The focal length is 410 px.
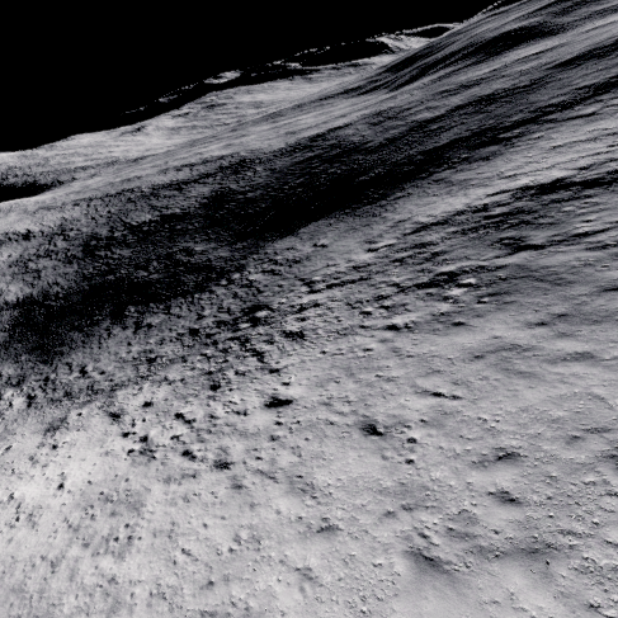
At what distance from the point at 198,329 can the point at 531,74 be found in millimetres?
50722

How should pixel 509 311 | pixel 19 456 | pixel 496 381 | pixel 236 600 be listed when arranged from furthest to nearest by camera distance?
1. pixel 19 456
2. pixel 509 311
3. pixel 496 381
4. pixel 236 600

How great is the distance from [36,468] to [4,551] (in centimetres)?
719

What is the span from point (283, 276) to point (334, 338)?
1499 centimetres

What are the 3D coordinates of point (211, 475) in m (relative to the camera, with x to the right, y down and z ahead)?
(-3.05, 5.20, 12.71)

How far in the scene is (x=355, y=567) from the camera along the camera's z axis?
7.68 m

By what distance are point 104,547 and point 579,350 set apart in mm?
14074

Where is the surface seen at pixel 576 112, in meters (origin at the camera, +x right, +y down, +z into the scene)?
(20.95, -15.38, 31.57)

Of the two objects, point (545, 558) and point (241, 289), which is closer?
point (545, 558)

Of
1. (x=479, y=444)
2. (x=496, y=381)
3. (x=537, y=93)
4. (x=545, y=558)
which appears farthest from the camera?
(x=537, y=93)

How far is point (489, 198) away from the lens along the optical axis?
25.2 meters

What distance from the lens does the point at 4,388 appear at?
126ft

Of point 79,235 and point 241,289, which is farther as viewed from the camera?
point 79,235

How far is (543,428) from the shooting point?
29.0 ft

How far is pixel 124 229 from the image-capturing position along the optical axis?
67.6 m

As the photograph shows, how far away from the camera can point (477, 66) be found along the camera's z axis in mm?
74063

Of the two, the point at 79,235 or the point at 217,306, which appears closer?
the point at 217,306

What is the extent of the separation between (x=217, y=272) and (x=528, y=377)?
35.6 metres

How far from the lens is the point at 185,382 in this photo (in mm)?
22255

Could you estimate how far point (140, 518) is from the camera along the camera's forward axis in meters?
12.2

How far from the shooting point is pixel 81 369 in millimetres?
35081

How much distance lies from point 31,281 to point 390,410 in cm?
6410

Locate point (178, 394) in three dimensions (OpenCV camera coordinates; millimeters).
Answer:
(-6793, 4427, 21177)
